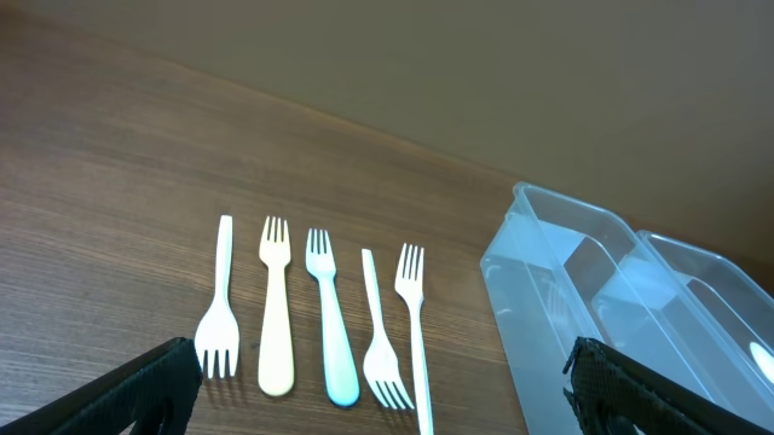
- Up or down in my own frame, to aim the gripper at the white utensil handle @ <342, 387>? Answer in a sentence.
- Shift down.
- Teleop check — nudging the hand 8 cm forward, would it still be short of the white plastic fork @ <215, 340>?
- yep
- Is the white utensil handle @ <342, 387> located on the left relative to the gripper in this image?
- yep
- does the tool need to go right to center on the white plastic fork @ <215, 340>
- nope
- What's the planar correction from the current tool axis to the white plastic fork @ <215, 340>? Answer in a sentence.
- It's 11.0 cm to the left and 10.8 cm down in the gripper's frame.
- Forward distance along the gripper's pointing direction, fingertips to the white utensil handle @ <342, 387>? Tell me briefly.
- 11.1 cm.
